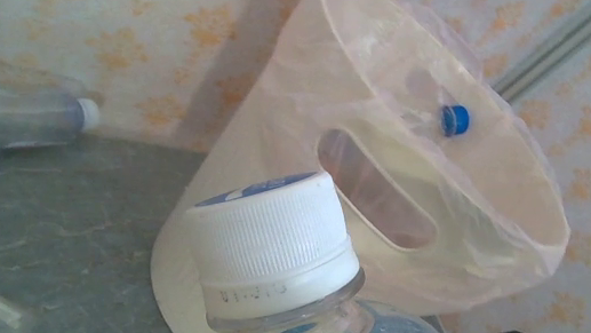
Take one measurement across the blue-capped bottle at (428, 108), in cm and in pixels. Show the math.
Physical size ≈ 7.3 cm
Edge pixels: (405, 85), (455, 135)
Size in the image = √((455 - 405)² + (135 - 85)²) = 71 px
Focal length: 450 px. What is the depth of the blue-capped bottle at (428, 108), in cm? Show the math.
Distance from the camera = focal length · physical size / size in the image = 450 · 7.3 / 71 = 46.3 cm
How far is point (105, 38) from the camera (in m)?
0.43
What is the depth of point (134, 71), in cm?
46.8
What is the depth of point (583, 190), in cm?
66.0
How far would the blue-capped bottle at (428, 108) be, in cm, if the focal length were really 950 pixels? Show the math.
Distance from the camera = focal length · physical size / size in the image = 950 · 7.3 / 71 = 97.7 cm
